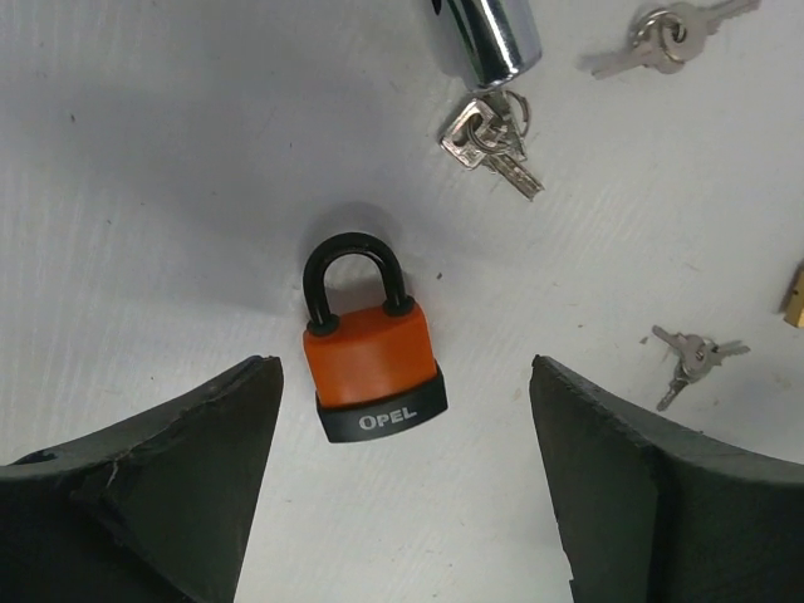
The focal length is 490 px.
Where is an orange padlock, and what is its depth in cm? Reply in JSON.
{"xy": [378, 377], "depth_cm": 16.4}
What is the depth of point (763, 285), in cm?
21.1
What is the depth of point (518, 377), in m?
0.21
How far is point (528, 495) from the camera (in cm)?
25.4
